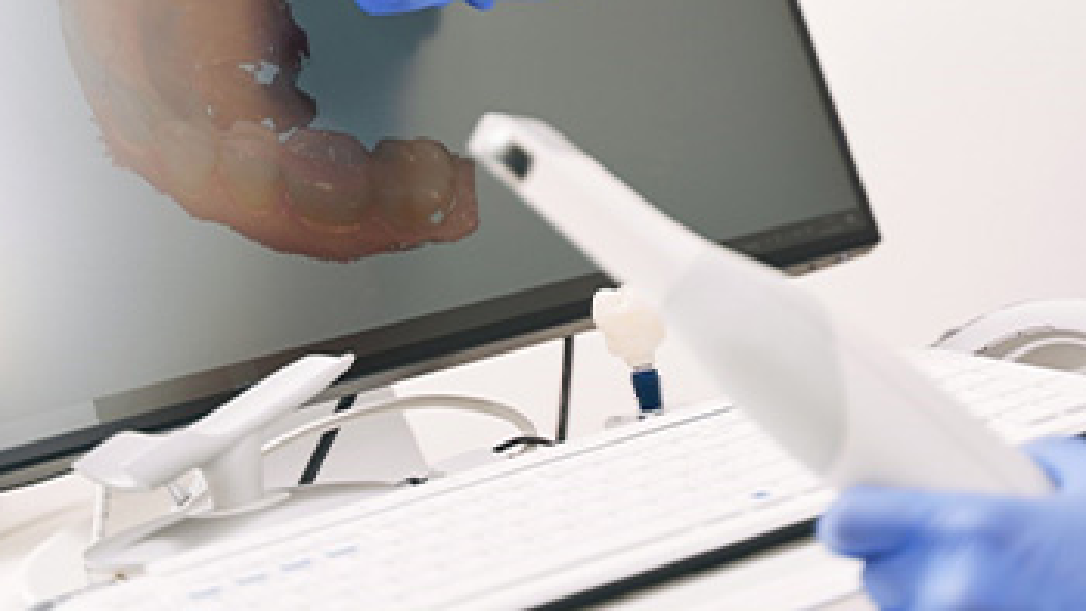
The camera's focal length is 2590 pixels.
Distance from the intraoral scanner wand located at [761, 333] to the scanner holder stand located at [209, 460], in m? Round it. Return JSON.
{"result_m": 0.39}

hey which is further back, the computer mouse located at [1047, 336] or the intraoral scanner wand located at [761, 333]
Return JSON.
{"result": "computer mouse"}

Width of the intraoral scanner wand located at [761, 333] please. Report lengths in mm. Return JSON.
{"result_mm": 42}

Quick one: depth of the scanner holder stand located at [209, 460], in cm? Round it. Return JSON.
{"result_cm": 117}

